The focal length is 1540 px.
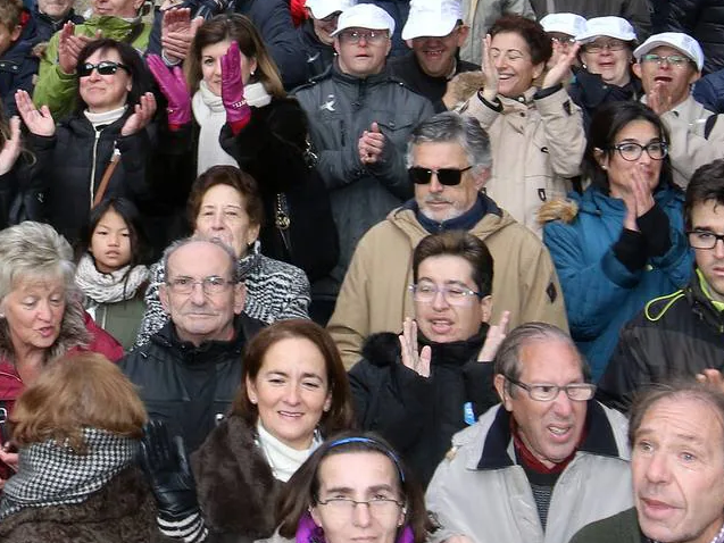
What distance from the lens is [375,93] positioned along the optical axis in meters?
7.00

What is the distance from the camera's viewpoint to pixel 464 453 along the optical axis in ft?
14.6

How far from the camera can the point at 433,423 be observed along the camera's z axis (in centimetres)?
498

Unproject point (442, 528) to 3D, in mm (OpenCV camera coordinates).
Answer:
(214, 703, 4289)

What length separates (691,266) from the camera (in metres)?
6.44

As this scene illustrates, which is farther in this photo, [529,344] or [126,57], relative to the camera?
[126,57]

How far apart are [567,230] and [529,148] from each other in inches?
23.2

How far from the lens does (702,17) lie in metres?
10.00

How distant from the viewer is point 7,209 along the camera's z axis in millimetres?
6548

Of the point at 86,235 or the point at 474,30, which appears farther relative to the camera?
the point at 474,30

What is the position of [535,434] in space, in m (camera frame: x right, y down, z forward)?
(0.47, 0.45, 4.39)

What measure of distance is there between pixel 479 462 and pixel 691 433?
0.90m

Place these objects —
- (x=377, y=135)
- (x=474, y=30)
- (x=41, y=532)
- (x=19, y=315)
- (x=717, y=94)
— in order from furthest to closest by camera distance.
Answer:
1. (x=474, y=30)
2. (x=717, y=94)
3. (x=377, y=135)
4. (x=19, y=315)
5. (x=41, y=532)

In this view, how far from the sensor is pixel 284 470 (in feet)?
14.6

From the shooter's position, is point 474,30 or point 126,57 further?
point 474,30

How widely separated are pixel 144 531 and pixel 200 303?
3.14 ft

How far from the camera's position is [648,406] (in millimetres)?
3712

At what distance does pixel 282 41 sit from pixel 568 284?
8.66 ft

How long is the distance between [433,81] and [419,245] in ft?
8.35

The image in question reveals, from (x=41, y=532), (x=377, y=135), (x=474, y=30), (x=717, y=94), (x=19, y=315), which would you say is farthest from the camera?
(x=474, y=30)

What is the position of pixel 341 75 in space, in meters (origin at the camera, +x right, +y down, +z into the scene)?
(-0.10, -0.89, 7.07)

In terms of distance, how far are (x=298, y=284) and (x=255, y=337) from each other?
3.89ft

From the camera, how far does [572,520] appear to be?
4.26 meters
